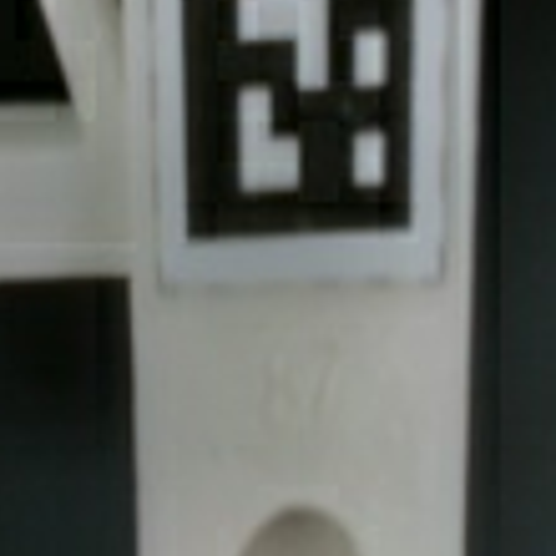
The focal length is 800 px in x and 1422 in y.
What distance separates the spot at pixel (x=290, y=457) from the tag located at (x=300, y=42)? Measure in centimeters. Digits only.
2.1
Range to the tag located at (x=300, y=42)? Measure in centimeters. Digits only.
6.7
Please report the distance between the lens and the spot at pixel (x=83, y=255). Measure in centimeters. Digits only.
7.7
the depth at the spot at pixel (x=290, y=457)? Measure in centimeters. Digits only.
7.4
